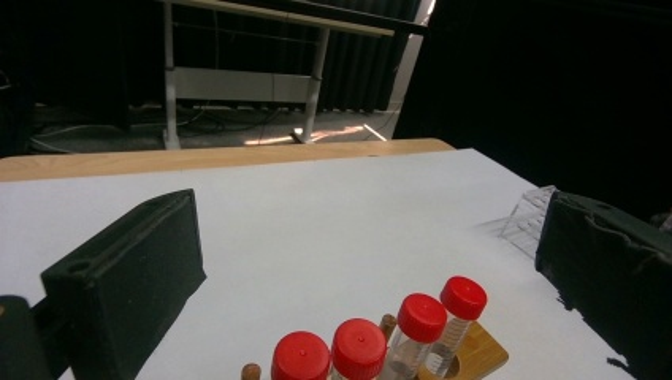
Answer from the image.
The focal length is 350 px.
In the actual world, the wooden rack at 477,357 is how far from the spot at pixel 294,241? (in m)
0.226 m
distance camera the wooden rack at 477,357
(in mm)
196 mm
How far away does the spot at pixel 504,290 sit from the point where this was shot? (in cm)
38.1 cm
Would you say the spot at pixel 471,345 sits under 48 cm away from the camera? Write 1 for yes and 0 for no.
1
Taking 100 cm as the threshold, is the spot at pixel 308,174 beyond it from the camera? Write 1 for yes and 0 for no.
0
